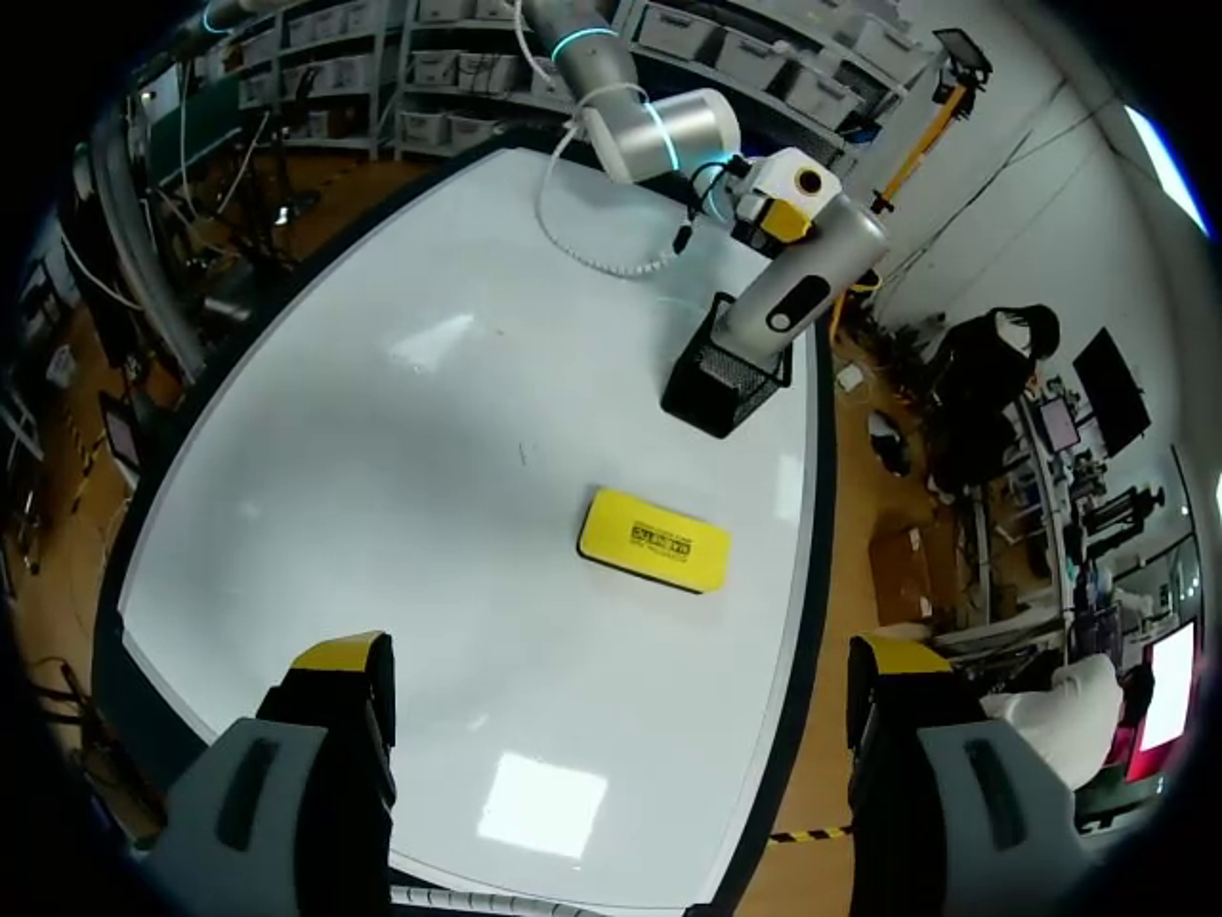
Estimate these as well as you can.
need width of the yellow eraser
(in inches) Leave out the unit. 2.0
